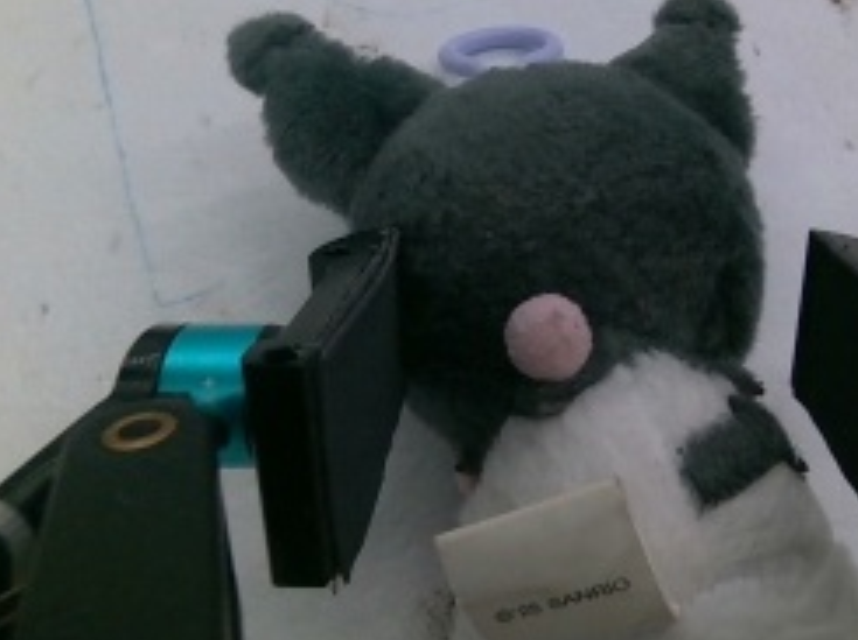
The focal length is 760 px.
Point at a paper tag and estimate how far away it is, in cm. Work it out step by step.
Position in the image: (551, 578)
Edge pixels: (461, 610), (641, 550)
Span in pixels = √((641 − 461)² + (610 − 550)²) = 190 px
Real span ≈ 1.7 cm
Distance = focal length × real span / span in pixels = 760 × 1.7 / 190 = 6.8 cm
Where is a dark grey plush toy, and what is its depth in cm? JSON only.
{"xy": [551, 173], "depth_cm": 9.7}
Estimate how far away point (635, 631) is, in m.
0.07
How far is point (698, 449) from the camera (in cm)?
8.0
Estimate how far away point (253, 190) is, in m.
0.16
